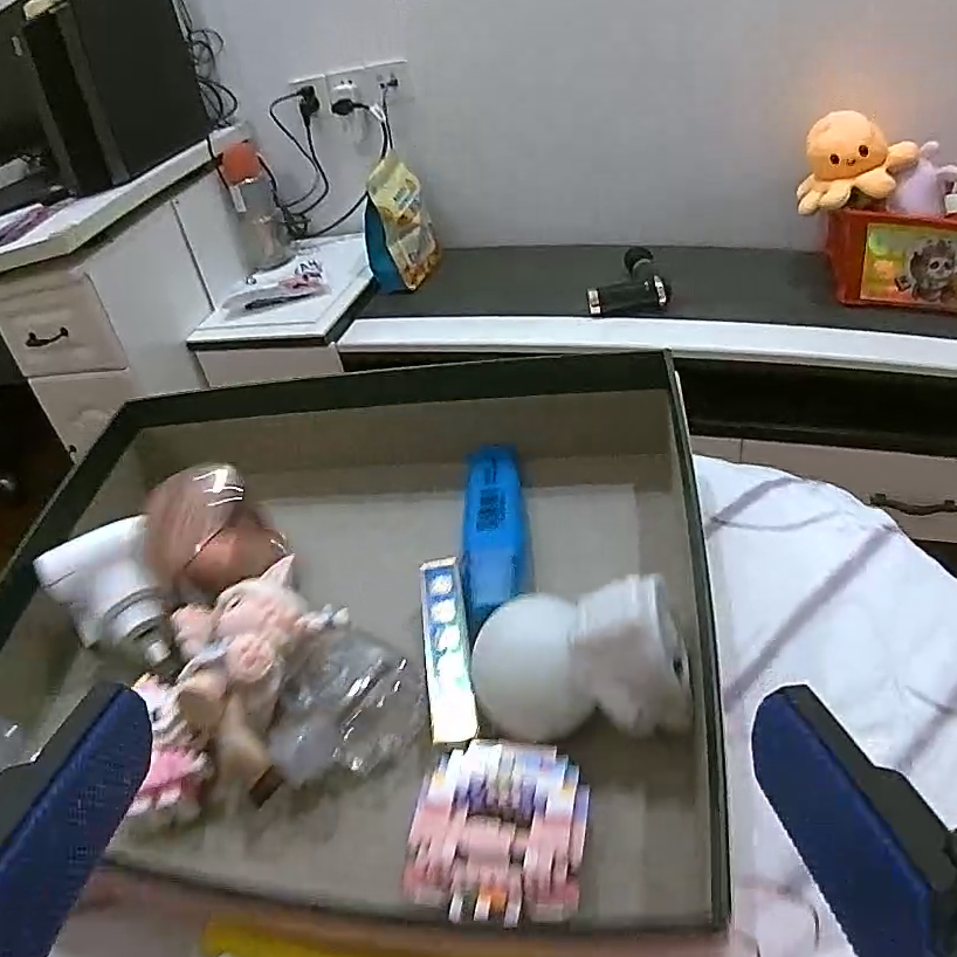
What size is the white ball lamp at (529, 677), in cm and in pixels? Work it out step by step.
Real size ≈ 4.6 cm
Opposite edges: (515, 599), (542, 743)
Size in pixels = sqrt((542 - 515)^2 + (743 - 599)^2) = 147 px
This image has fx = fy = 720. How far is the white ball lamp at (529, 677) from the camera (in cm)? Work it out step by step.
Depth = focal length * real size / size in pixels = 720 * 4.6 / 147 = 22.5 cm
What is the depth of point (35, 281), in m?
1.012
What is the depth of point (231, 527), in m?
0.280
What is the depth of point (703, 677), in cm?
19.2
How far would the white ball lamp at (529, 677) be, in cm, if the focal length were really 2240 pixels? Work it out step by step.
Depth = focal length * real size / size in pixels = 2240 * 4.6 / 147 = 70.1 cm
